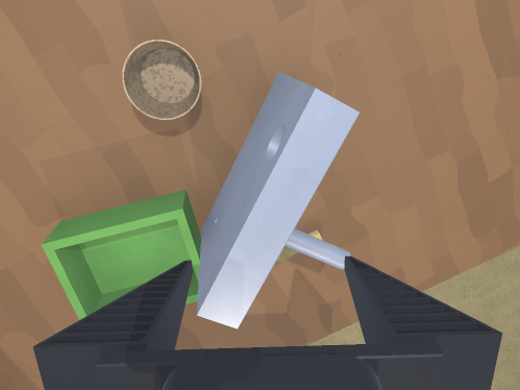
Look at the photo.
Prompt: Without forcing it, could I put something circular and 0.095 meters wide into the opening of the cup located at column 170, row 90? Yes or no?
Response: No

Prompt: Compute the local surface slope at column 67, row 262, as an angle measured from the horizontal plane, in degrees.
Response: About 89°

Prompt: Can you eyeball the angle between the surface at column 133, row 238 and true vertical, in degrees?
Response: About 90°

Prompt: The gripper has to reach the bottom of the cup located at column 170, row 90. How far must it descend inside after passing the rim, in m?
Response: About 0.036 meters

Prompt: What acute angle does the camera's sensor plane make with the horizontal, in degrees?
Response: About 21°

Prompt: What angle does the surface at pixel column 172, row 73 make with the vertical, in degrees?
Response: About 90°

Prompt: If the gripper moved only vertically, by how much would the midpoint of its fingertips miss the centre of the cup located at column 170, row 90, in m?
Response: About 0.088 meters

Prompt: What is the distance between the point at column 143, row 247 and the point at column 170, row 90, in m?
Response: About 0.130 meters

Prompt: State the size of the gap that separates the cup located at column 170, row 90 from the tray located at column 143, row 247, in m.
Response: About 0.063 meters

